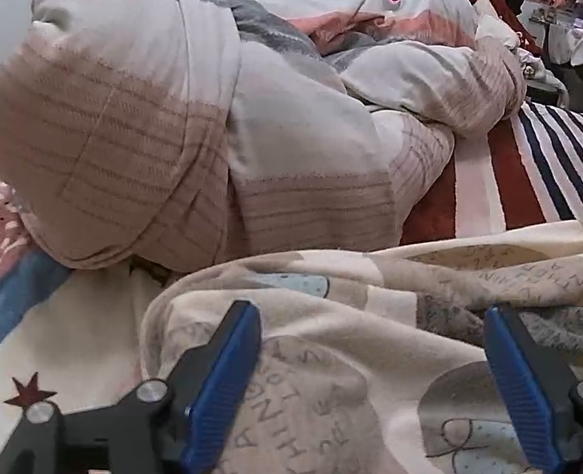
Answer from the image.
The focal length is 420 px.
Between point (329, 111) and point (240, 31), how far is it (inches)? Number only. 4.8
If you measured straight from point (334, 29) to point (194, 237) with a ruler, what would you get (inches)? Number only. 16.0
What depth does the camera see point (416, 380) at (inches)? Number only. 5.3
